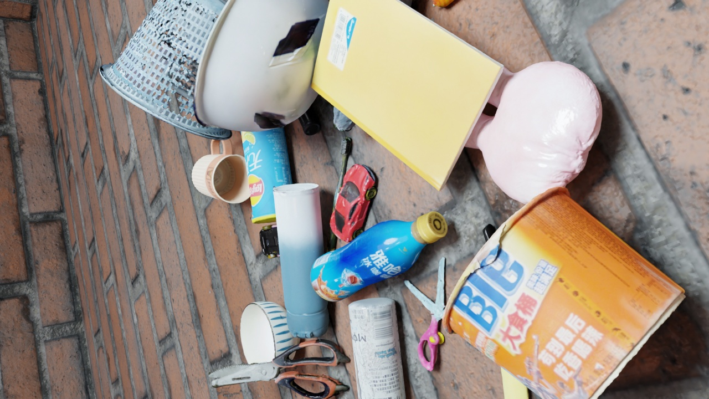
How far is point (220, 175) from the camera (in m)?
0.865
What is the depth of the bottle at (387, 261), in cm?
60.8
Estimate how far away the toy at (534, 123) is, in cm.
45.2
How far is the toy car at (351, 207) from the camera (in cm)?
66.5
